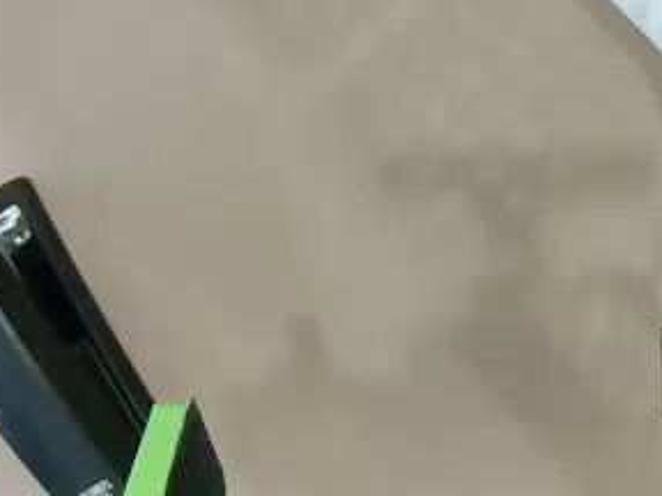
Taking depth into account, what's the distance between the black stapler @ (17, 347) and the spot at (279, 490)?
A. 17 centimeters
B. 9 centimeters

B.

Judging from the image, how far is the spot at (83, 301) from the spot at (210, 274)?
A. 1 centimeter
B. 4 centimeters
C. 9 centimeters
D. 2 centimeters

B.

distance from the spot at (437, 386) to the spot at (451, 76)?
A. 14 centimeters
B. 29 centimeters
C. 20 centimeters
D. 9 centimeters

D.

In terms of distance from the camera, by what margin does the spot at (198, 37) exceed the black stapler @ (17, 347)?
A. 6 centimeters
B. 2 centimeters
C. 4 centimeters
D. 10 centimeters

C.

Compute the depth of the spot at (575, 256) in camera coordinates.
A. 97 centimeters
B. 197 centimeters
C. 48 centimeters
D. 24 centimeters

D.

